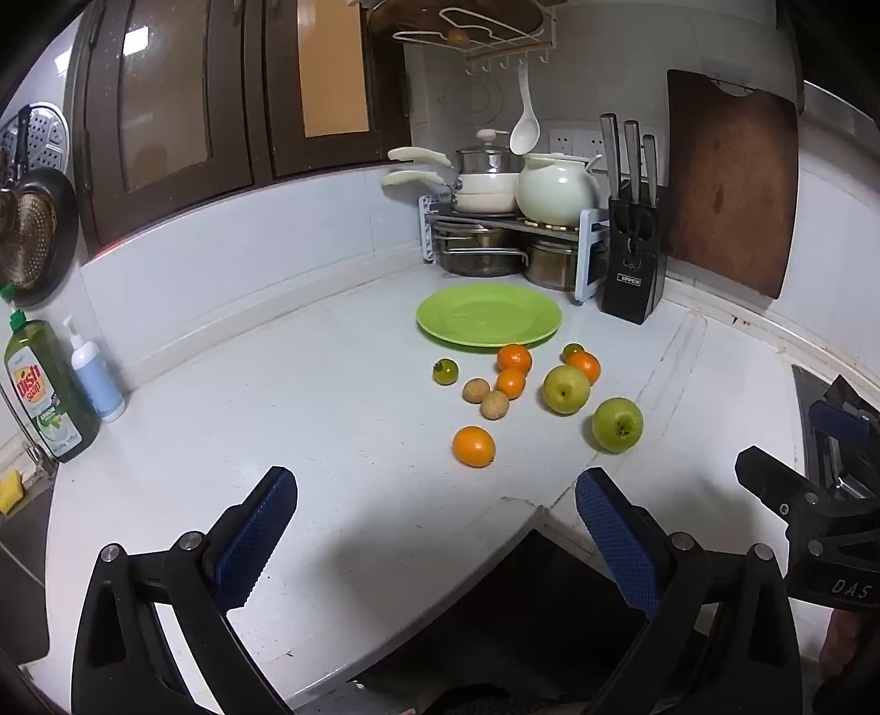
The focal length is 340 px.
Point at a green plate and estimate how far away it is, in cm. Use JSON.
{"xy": [474, 314], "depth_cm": 53.5}
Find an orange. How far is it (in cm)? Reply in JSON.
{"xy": [472, 443], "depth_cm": 28.0}
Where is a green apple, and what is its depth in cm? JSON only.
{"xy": [566, 385], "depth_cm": 31.4}
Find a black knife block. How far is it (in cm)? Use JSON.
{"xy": [639, 232], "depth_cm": 40.9}
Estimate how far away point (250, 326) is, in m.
0.569
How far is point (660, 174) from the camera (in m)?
0.467
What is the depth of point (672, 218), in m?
0.478
